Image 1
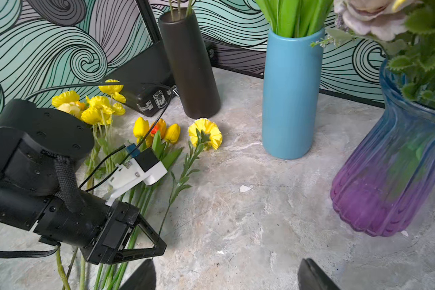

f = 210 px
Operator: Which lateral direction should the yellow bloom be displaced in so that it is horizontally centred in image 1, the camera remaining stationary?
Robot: right
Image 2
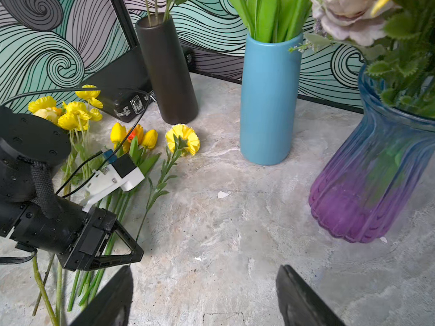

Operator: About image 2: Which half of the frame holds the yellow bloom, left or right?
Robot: left
